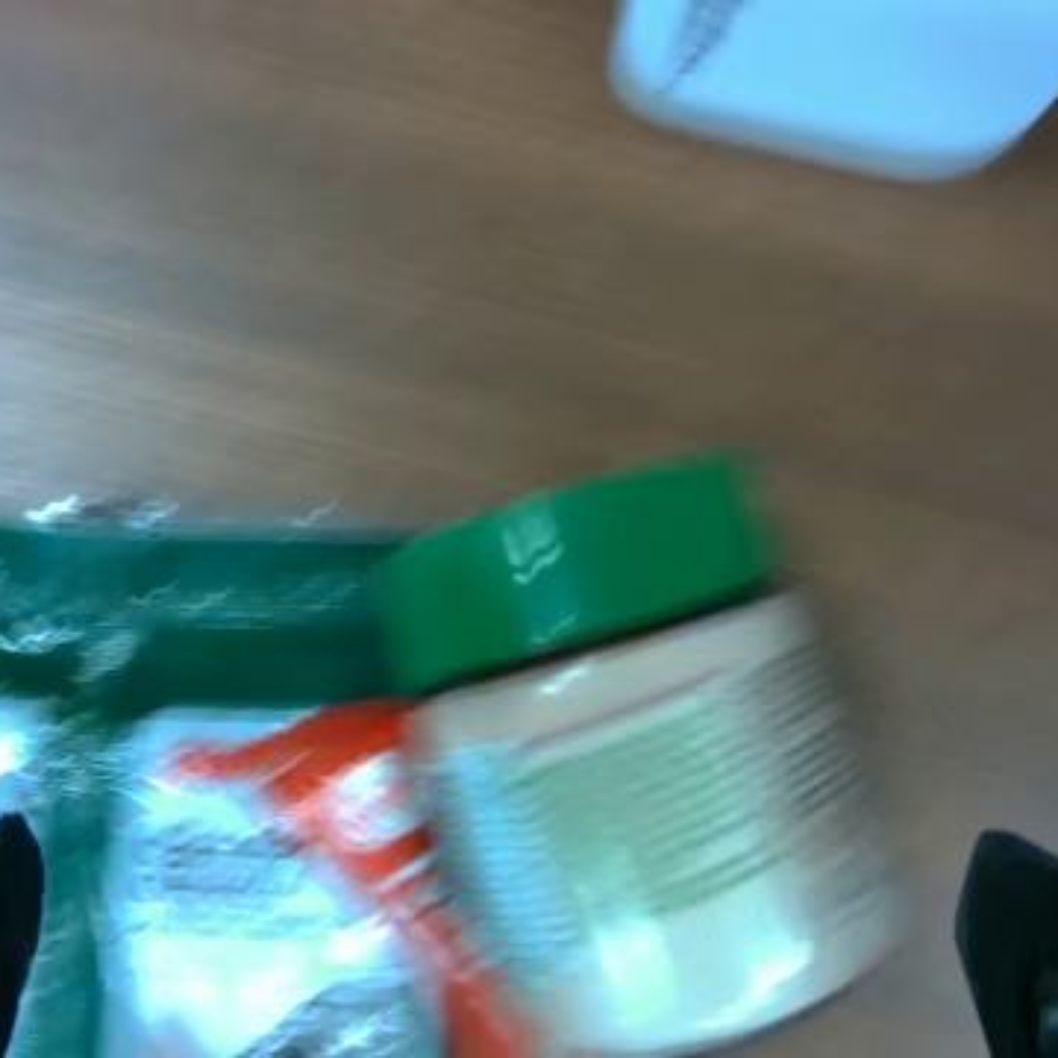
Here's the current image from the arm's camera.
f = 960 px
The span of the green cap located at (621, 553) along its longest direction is 6.9 cm.
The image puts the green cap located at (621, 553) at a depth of 14.9 cm.
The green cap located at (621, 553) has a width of 2.5 cm.
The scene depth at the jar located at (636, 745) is 14.0 cm.
